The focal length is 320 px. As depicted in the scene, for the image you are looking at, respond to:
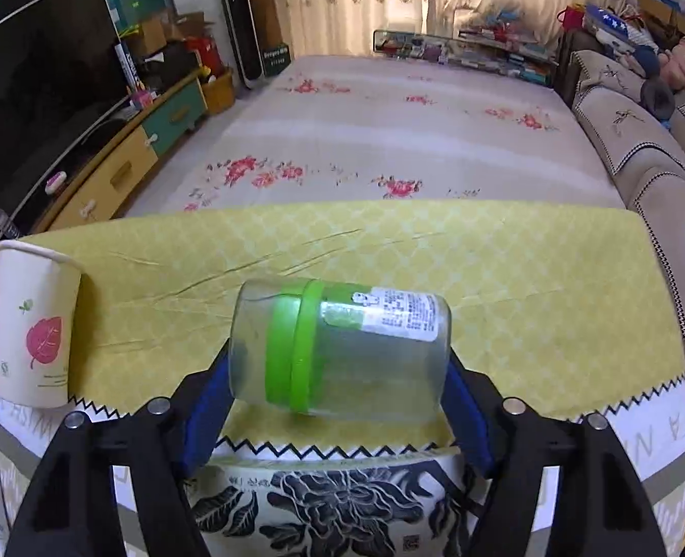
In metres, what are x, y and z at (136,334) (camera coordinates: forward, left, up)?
(0.145, 0.114, -0.033)

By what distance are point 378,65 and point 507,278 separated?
1.978m

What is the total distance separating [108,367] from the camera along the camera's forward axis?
138 mm

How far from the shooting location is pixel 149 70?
1172mm

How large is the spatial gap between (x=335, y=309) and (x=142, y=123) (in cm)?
163.6

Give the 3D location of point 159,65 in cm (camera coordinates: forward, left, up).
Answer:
(117.6, 97.7, 112.8)

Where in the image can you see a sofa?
[670,175]

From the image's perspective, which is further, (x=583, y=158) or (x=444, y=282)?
(x=583, y=158)

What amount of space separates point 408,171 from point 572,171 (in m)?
0.742

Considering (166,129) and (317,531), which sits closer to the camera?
(317,531)

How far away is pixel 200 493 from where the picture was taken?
0.281 feet

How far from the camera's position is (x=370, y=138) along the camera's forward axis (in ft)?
3.704

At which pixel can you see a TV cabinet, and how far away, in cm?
(135, 160), 119.7 cm

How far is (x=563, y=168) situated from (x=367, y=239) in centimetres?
131.2

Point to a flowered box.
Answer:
(323,508)

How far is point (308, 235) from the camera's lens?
157mm

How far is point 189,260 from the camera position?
156 millimetres

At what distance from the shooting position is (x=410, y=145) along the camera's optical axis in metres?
1.093

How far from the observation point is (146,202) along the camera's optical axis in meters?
1.261

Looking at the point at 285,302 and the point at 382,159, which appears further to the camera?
the point at 382,159

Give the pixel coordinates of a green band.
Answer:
(303, 354)

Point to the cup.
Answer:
[32, 323]
